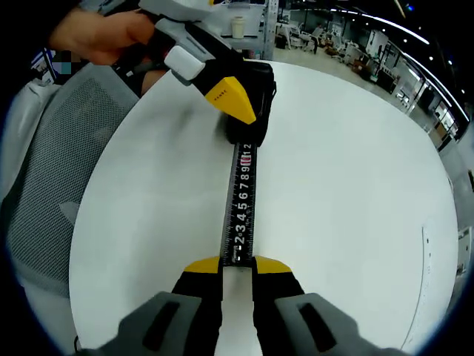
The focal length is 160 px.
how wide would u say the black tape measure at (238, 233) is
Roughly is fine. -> My estimate is 1 inch.
